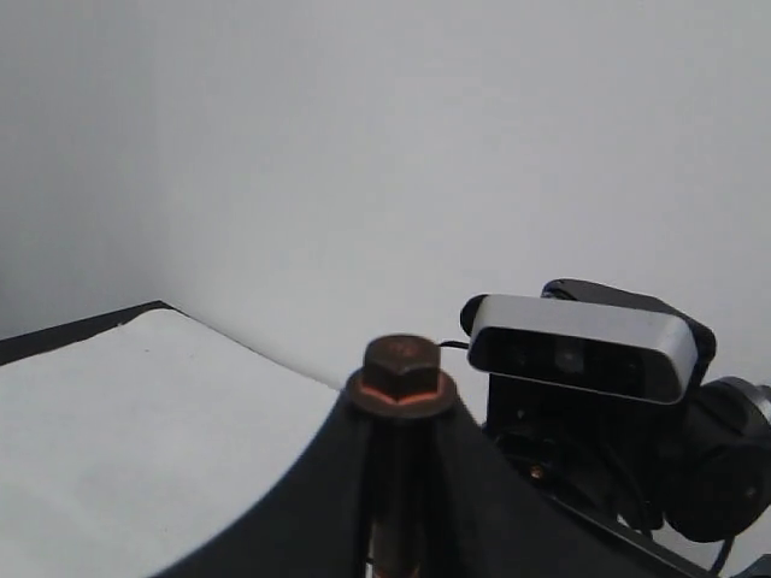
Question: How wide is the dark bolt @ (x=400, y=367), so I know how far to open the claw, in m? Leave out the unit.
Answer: 0.013

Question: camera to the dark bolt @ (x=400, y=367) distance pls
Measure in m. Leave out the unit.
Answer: 0.099

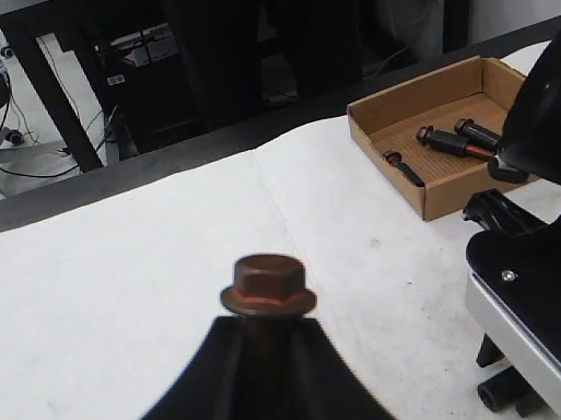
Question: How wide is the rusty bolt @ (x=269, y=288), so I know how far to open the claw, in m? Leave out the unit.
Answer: 0.016

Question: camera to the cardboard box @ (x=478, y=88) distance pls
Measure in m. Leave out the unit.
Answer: 0.566

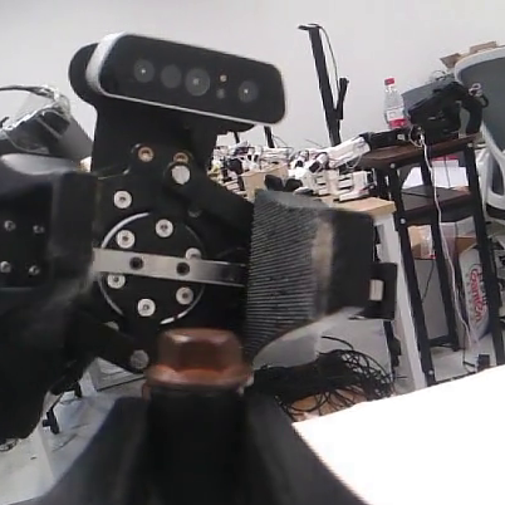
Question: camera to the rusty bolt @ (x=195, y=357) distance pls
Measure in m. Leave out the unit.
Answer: 0.108

